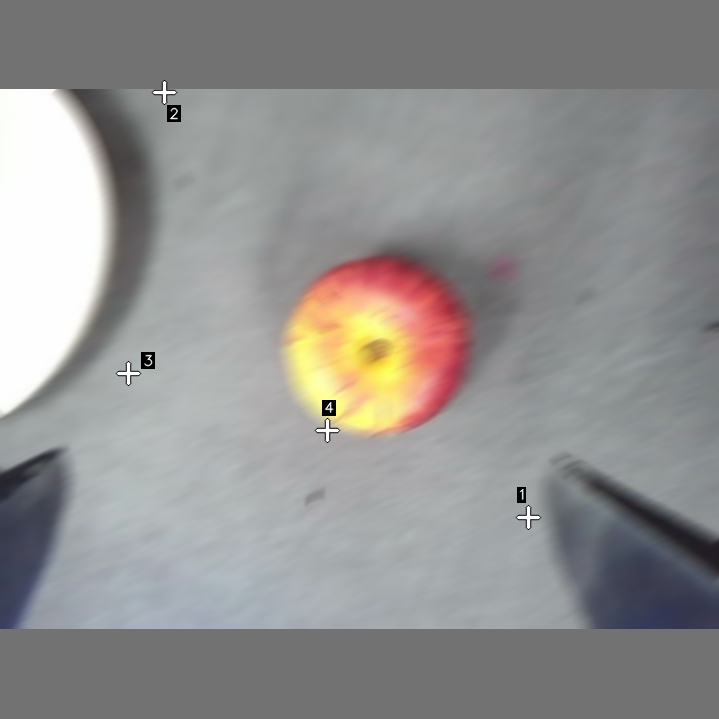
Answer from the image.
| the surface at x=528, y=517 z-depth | 301 mm. |
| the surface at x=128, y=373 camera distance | 327 mm. |
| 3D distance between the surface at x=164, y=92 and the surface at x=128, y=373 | 141 mm. |
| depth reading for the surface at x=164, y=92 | 338 mm. |
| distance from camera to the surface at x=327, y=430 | 314 mm. |
